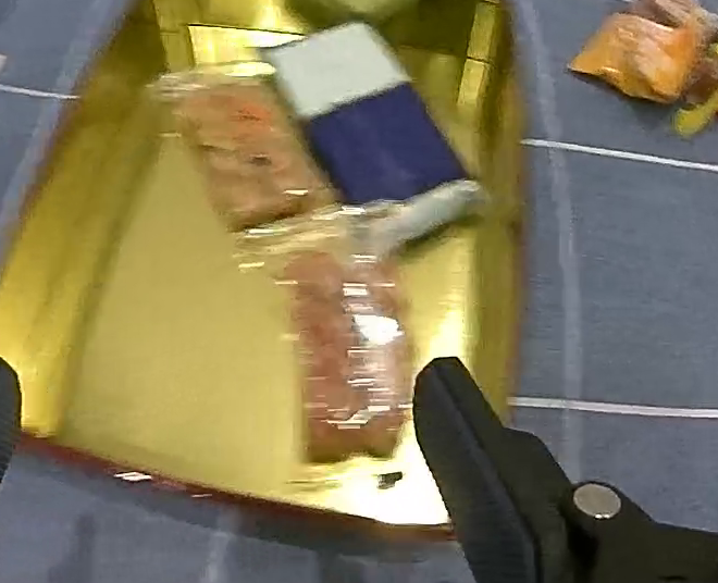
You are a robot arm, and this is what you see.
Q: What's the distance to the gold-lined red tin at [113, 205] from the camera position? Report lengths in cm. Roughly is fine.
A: 28
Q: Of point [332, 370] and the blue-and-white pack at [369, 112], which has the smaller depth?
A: point [332, 370]
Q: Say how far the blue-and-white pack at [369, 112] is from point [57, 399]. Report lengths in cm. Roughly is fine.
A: 18
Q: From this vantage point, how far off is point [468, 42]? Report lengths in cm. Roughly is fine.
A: 31
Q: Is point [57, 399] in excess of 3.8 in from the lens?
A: yes
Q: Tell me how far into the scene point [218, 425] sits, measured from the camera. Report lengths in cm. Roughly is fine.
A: 24
